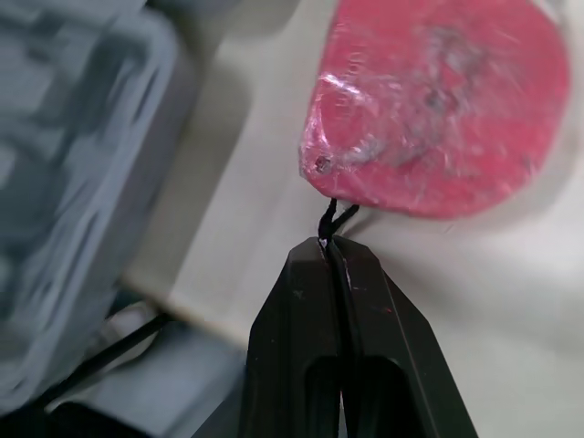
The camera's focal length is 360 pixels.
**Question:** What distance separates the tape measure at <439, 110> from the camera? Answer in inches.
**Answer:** 3.2

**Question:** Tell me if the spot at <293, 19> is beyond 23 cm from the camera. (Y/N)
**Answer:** N

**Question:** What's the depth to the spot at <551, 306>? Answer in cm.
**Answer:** 8.9

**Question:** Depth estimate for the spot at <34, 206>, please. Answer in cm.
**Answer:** 11.4

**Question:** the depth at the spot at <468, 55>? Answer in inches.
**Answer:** 3.1

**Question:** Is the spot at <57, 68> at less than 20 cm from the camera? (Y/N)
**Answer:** Y

